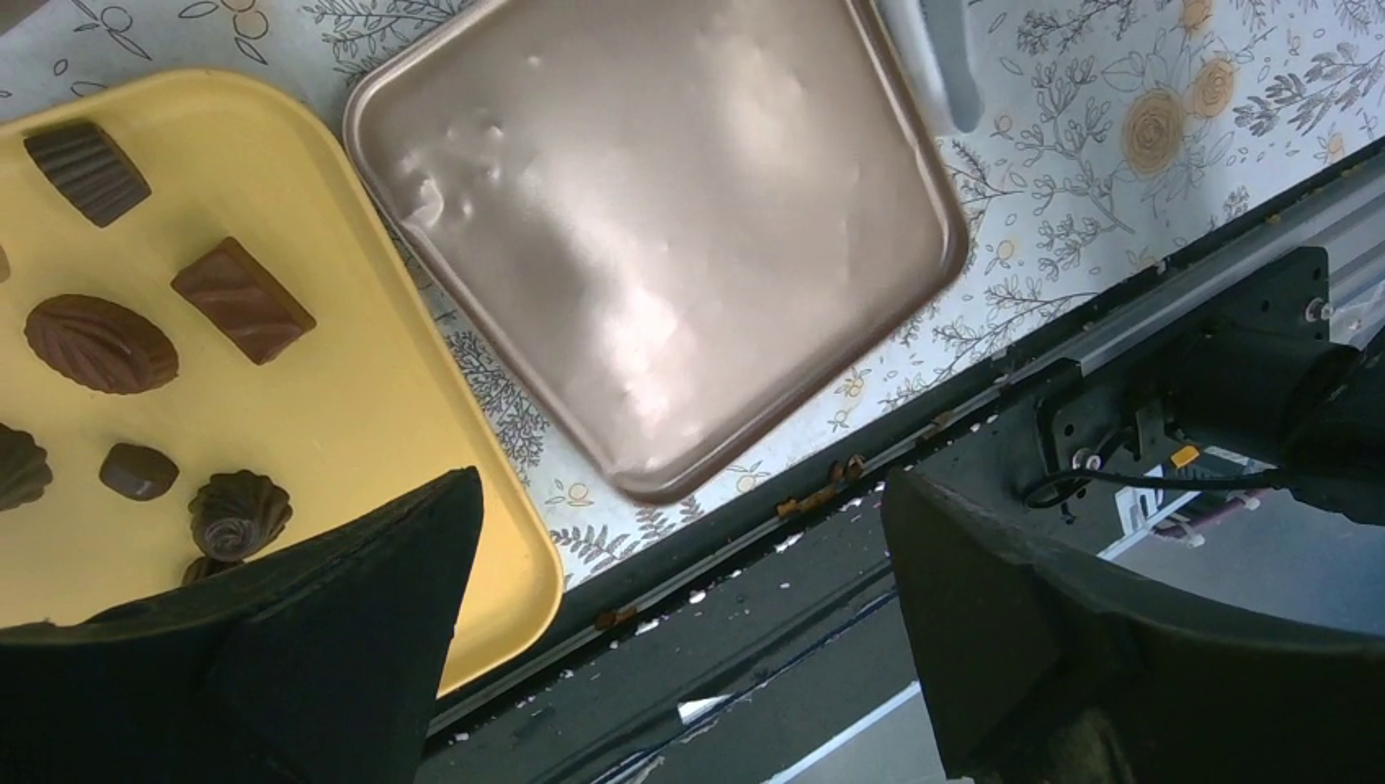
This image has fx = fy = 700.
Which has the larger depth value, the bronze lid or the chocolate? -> bronze lid
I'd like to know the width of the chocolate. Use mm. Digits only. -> 25
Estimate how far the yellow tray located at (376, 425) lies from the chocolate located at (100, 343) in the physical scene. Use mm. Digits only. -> 79
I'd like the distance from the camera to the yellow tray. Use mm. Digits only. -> 246
